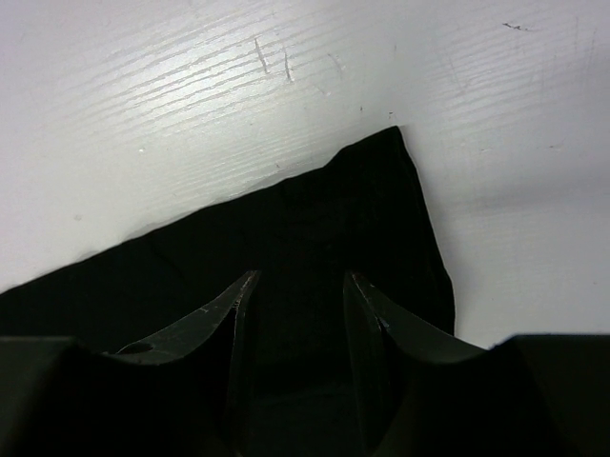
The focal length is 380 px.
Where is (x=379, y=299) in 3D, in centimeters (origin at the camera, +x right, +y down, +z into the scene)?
(2.2, 2.1, 10.7)

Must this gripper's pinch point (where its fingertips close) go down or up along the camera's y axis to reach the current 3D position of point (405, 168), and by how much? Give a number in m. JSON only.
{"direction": "up", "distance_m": 0.047}

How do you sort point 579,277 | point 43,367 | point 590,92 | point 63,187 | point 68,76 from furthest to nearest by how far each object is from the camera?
1. point 63,187
2. point 68,76
3. point 579,277
4. point 590,92
5. point 43,367

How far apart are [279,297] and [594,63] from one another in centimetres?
16.7

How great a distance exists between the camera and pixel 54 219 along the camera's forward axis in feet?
0.730

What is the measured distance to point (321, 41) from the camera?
0.512 ft

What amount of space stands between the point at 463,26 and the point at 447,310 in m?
0.124

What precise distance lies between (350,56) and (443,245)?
3.67 inches

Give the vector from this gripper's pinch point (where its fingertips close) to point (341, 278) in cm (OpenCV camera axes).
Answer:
(2.0, 0.5, 4.1)

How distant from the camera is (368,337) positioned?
8.7 cm

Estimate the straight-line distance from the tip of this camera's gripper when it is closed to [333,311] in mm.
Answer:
56

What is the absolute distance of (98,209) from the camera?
0.697ft

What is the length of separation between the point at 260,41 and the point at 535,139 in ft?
0.398

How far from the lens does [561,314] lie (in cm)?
17.1

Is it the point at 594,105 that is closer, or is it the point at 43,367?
the point at 43,367

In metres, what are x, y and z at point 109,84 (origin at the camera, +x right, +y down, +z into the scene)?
(-0.096, -0.071, 0.185)

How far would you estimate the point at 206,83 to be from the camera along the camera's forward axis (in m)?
0.173

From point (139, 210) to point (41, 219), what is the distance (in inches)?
2.79

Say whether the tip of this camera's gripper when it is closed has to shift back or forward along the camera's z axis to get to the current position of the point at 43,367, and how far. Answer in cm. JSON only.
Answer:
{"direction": "back", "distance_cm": 11.6}

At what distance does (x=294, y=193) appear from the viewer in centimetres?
18.2

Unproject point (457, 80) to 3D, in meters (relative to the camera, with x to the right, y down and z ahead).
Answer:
(0.062, -0.059, 0.149)

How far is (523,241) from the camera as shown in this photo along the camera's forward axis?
164 mm

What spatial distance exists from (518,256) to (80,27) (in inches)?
9.11

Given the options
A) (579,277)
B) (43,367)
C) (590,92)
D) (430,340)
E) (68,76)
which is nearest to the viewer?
(43,367)

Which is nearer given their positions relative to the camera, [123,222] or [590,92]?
[590,92]

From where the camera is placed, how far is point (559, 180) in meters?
0.153

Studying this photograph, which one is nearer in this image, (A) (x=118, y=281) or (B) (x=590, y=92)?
(B) (x=590, y=92)
